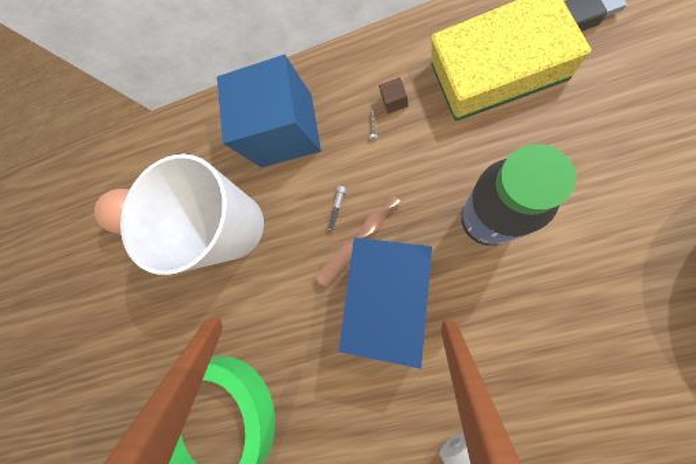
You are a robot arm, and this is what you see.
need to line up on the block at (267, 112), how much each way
6.3 centimeters to the left and 3.3 centimeters up.
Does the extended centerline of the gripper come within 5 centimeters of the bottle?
no
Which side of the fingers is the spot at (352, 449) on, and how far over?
Maybe 0.5 centimeters to the right.
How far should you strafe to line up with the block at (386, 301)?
Approximately 2.7 centimeters to the right.
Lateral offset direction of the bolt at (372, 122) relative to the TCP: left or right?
The answer is right.
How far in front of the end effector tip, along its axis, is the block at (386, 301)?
Around 7.2 centimeters to go.
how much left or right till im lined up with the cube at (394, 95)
Approximately 3.8 centimeters to the right.
